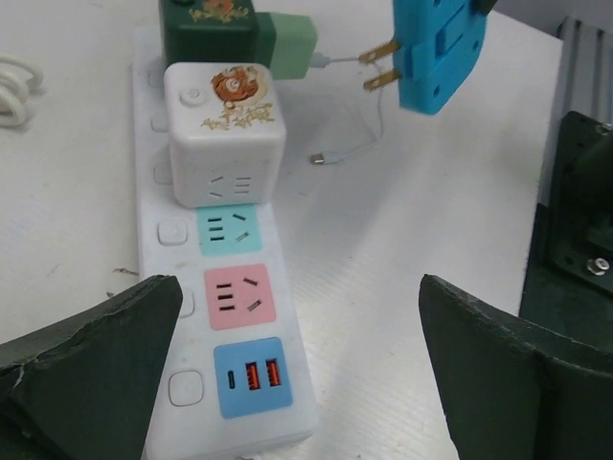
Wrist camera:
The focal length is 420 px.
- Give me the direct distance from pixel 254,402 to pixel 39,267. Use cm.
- 14.3 centimeters
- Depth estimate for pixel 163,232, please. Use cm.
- 22.8 centimeters
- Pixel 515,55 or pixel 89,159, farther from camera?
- pixel 515,55
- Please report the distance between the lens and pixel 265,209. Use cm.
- 25.1 centimeters
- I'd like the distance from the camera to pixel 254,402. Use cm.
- 19.3 centimeters
